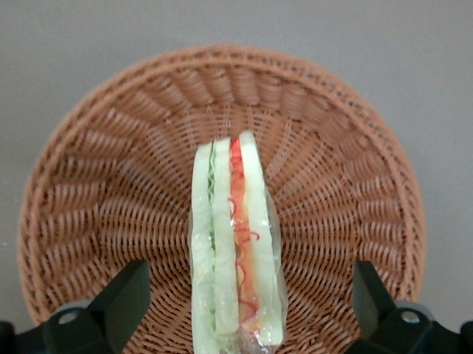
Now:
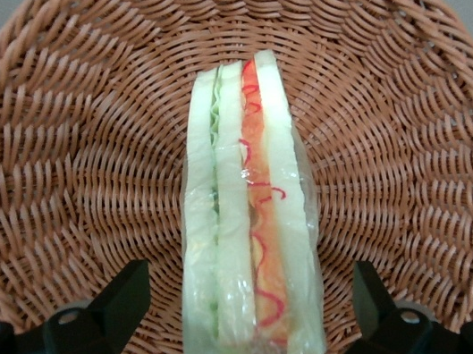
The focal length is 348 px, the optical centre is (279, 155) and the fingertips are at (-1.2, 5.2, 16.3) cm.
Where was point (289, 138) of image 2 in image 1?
[262, 197]
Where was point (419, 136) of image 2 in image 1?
[360, 189]
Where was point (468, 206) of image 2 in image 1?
[393, 241]
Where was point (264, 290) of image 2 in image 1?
[245, 299]
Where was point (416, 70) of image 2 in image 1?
[353, 145]
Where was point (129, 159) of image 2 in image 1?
[143, 207]
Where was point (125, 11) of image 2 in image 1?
[147, 104]
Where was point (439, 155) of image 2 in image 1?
[374, 204]
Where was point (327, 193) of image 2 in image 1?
[293, 232]
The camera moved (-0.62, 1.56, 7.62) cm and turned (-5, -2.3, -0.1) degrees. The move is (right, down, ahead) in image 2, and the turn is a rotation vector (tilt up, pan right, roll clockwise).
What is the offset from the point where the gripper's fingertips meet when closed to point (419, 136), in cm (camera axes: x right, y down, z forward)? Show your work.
Same point in image 1: (360, 189)
Lens distortion: small
With the camera's turn undone = (360, 189) rotated by (5, 2.3, 0.1) degrees = (374, 159)
Shift in x = 374 − 419 = -45 px
Pixels from centre = 374 − 279 = 95 px
Depth = (focal length × move right − pixels from centre × move ahead) ÷ shift = (348 × (-0.62) − 95 × 7.62) ÷ (-45) = (-215.76 − 723.9) ÷ (-45) = -939.66 ÷ (-45) = 20.9 cm
Right of the camera = (x − centre x) × depth ÷ focal length = (419 − 279) × 20.9 ÷ 348 = 8.4 cm
Down from the camera = (y − centre y) × depth ÷ focal length = (136 − 155) × 20.9 ÷ 348 = -1.1 cm
From the fingertips = (right, down, depth) − fingertips = (8.4, -1.1, 20.9) − (-1.2, 5.2, 16.3) = (9.6, -6.3, 4.6) cm
If I closed now, would that point be between the fingertips? no
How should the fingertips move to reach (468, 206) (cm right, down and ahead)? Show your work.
Same point in image 1: (393, 241)
Lens distortion: small
With the camera's turn undone = (393, 241) rotated by (5, 2.3, 0.1) degrees = (406, 211)
Shift in x = 406 − 468 = -62 px
Pixels from centre = 406 − 279 = 127 px
Depth = (focal length × move right − pixels from centre × move ahead) ÷ shift = (348 × (-0.62) − 127 × 7.62) ÷ (-62) = (-215.76 − 967.74) ÷ (-62) = -1183.5 ÷ (-62) = 19.1 cm
Right of the camera = (x − centre x) × depth ÷ focal length = (468 − 279) × 19.1 ÷ 348 = 10.4 cm
Down from the camera = (y − centre y) × depth ÷ focal length = (206 − 155) × 19.1 ÷ 348 = 2.8 cm
From the fingertips = (right, down, depth) − fingertips = (10.4, 2.8, 19.1) − (-1.2, 5.2, 16.3) = (11.6, -2.4, 2.8) cm
If I closed now, would that point be between the fingertips? no
